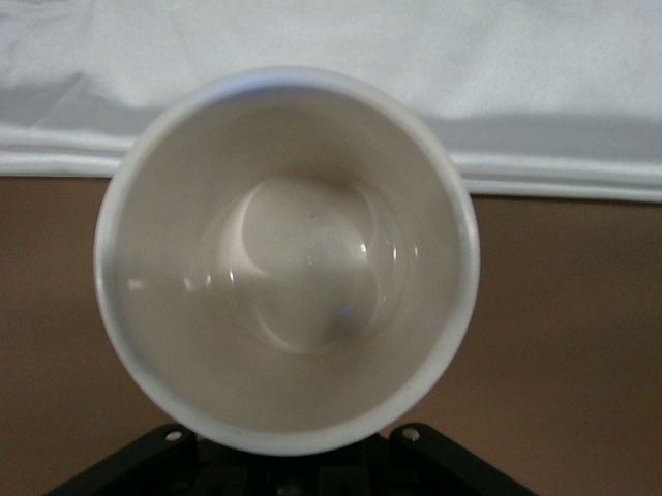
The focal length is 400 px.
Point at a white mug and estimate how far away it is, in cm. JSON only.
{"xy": [286, 245], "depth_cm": 17.2}
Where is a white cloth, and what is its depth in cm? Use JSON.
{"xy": [539, 93], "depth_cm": 22.4}
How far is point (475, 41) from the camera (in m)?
0.225
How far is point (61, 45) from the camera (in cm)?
23.2
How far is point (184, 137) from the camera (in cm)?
10.4
